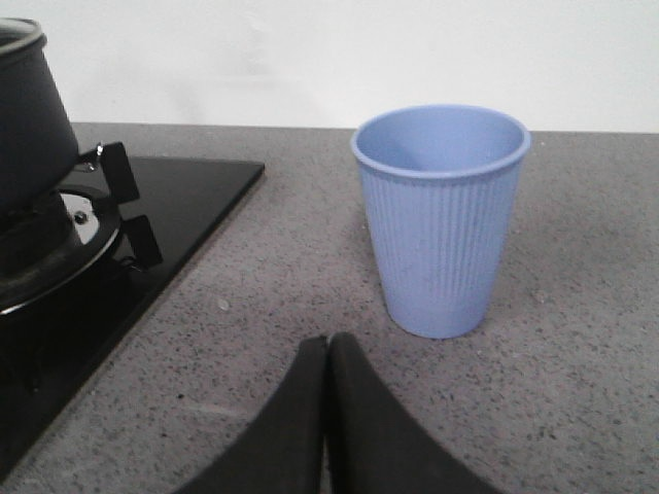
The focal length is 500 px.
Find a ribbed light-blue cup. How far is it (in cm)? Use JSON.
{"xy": [438, 164], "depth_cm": 27.8}
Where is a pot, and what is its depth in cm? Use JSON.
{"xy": [37, 138], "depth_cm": 31.2}
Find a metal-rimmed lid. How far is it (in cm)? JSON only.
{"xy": [19, 40], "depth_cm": 29.6}
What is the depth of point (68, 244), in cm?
36.0
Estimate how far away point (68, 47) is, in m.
0.574
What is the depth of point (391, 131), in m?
0.267
